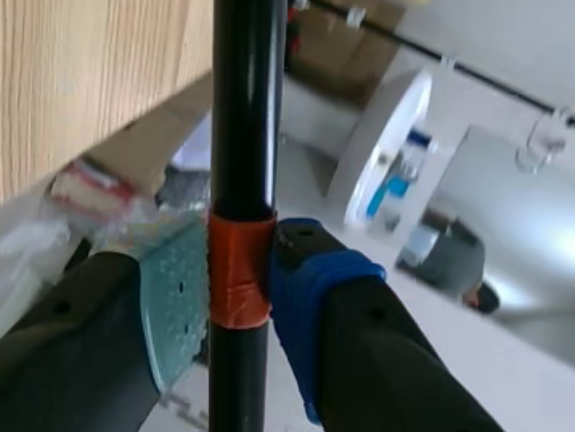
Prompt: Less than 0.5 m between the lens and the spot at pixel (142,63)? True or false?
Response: true

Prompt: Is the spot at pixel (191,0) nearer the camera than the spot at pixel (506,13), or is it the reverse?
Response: spot at pixel (191,0)

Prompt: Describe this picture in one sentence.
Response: A gripper with one pale green and one blue fingertip is around a black pole wrapped with an orange-red band, in a bright, cluttered room.

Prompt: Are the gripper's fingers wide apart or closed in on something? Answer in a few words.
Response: Closed in on something

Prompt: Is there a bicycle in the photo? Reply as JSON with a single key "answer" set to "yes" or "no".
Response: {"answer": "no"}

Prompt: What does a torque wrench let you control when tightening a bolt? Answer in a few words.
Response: How much torque is applied

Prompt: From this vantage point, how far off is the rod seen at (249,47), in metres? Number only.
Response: 0.10

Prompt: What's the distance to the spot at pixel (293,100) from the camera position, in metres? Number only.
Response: 2.10

